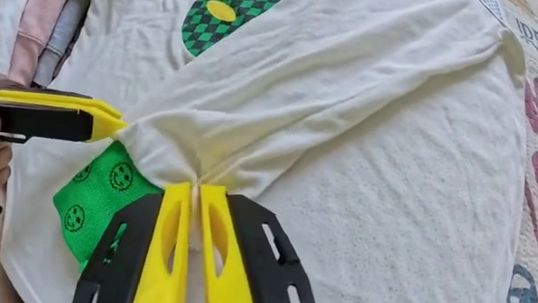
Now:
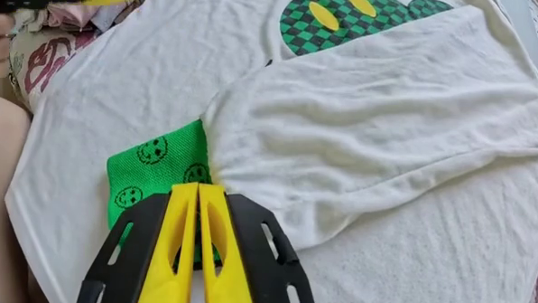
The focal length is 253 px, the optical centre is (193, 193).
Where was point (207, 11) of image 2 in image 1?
[122, 43]
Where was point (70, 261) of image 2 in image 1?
[56, 297]
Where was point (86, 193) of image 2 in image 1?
[55, 236]
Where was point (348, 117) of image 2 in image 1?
[248, 101]
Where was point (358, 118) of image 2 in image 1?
[258, 98]
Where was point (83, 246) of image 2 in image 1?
[62, 281]
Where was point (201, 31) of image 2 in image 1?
[119, 64]
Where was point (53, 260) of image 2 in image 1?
[44, 299]
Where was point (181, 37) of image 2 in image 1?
[104, 76]
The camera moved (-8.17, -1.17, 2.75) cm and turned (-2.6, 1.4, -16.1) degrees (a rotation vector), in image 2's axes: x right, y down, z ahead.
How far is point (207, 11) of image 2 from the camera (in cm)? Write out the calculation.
In image 1: (122, 43)
Lens distortion: too large to triangulate
Estimated depth ≈ 37.1 cm
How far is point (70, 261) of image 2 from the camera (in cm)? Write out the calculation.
In image 1: (56, 297)
Lens distortion: too large to triangulate
Estimated depth ≈ 28.3 cm
